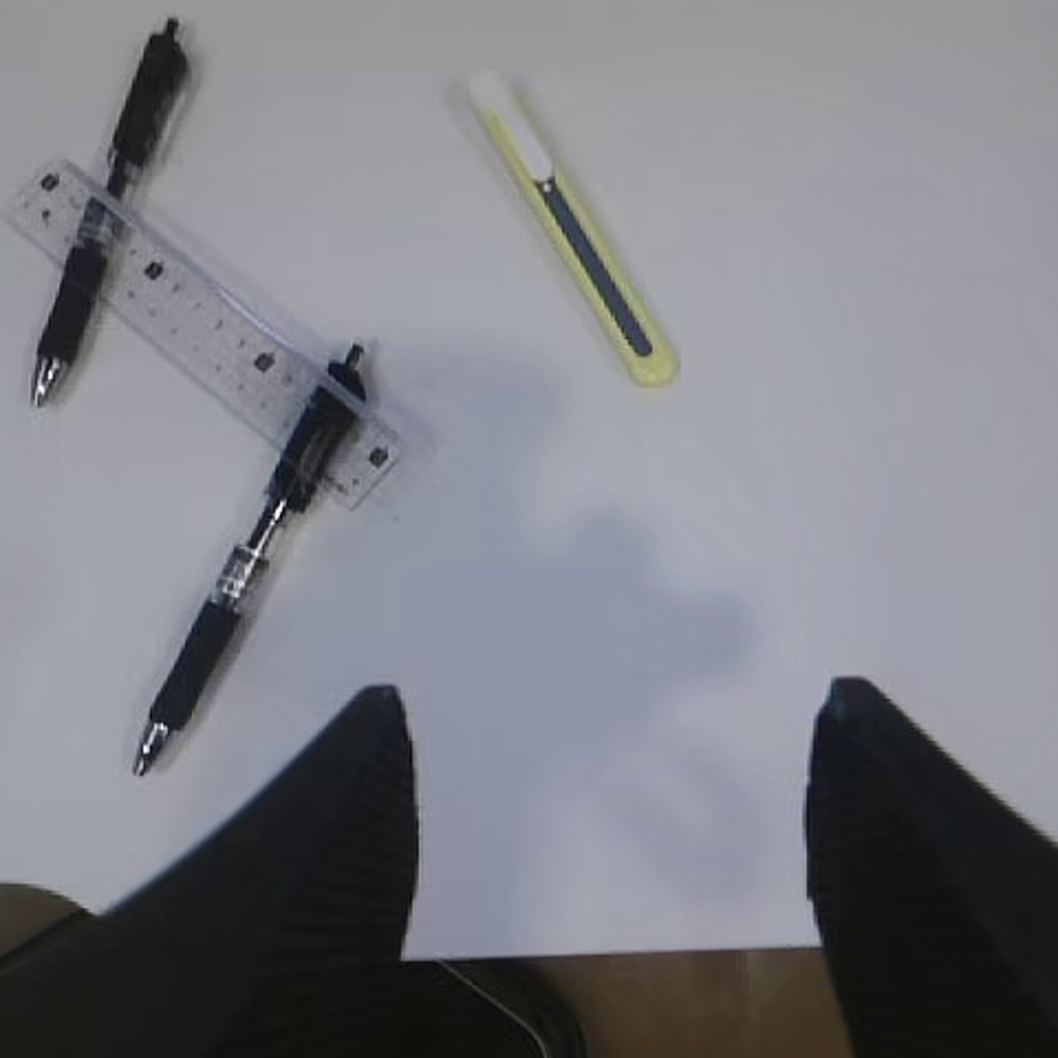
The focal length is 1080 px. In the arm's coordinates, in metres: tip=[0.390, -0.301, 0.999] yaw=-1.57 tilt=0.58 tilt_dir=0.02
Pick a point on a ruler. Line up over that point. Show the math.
Ruler: pixel (217, 331)
Going straight down, the gripper lands at: (601, 676)
Gap right in the picture: about -0.124 m
Gap up in the picture: about 0.111 m
Picture right, in the arm's axes = (cos(yaw), sin(yaw)) = (cos(-1.57), sin(-1.57)) = (0.001, -1.000)
Picture up, in the arm's axes = (-sin(yaw), cos(yaw)) = (1.000, 0.001)
Move = gap right * picture right + gap up * picture up = -0.124 * (0.001, -1.000) + 0.111 * (1.000, 0.001) = (0.111, 0.124) m
Goal = tip + move = (0.390, -0.301) + (0.111, 0.124) = (0.501, -0.177) m
Length of the move = sqrt(0.111^2 + 0.124^2) = 0.166 m
Lined up already (within 0.02 m)? 0.166 >= 0.02, so no
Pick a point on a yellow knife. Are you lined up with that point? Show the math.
Yellow knife: pixel (571, 232)
Going straight down, the gripper lands at: (601, 676)
Gap right in the picture: about -0.009 m
Gap up in the picture: about 0.148 m
Picture right, in the arm's axes = (cos(yaw), sin(yaw)) = (cos(-1.57), sin(-1.57)) = (0.001, -1.000)
Picture up, in the arm's axes = (-sin(yaw), cos(yaw)) = (1.000, 0.001)
Move = gap right * picture right + gap up * picture up = -0.009 * (0.001, -1.000) + 0.148 * (1.000, 0.001) = (0.148, 0.009) m
Goal = tip + move = (0.390, -0.301) + (0.148, 0.009) = (0.538, -0.292) m
Length of the move = sqrt(0.148^2 + 0.009^2) = 0.148 m
Lined up (within 0.02 m)? 0.148 >= 0.02, so no
